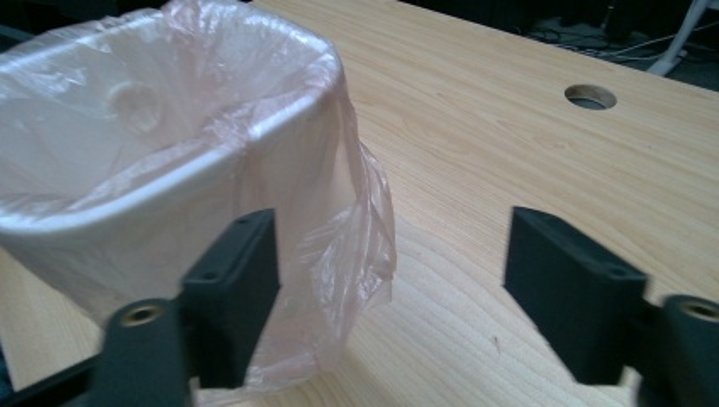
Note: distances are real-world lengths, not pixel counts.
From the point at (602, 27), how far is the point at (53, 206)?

237.2 centimeters.

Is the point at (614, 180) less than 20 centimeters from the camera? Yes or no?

No.

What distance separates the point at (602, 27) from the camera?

185.5 centimeters.

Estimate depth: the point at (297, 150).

12.2 centimeters.

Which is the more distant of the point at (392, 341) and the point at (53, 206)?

The point at (392, 341).

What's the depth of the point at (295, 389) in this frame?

20.9 centimeters.

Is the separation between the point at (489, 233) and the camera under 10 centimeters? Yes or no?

No.

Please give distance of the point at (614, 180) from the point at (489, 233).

12.4 centimeters.

